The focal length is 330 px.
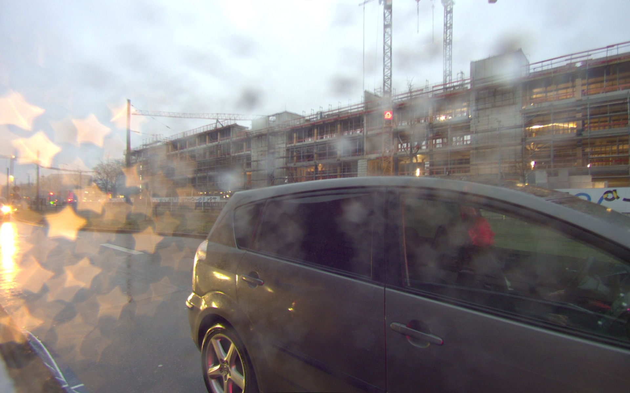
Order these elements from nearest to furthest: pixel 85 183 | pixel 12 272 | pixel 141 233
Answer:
pixel 12 272 < pixel 141 233 < pixel 85 183

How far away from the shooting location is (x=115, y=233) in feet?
46.8

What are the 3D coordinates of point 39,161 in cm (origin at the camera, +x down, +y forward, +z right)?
(-536, 5411, -4467)

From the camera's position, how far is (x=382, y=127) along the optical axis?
47.0 metres

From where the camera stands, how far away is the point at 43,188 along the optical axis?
50.3 meters

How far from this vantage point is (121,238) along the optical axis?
1266 centimetres

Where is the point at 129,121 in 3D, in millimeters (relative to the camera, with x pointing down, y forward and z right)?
(-5939, 27231, -15034)

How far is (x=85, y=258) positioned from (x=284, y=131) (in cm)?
5868

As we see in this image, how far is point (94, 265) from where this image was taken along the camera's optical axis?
24.1 ft

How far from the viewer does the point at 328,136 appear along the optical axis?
192 ft

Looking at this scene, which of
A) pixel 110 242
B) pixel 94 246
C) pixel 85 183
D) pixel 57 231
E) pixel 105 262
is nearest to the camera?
pixel 105 262

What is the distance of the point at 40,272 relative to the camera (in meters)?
6.80

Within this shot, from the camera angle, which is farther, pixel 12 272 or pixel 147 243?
pixel 147 243

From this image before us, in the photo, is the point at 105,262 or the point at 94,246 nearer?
the point at 105,262

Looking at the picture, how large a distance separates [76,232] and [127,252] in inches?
323

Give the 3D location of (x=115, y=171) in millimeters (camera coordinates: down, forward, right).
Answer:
(-2166, 30469, -18087)

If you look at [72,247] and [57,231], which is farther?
[57,231]

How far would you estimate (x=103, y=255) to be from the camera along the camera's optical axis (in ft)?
28.6

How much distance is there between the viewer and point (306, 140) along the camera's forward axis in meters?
62.1

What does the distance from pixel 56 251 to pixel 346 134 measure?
4977 cm

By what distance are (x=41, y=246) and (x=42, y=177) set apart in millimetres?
51365

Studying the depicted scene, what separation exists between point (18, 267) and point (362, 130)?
165ft

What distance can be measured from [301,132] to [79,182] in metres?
38.2
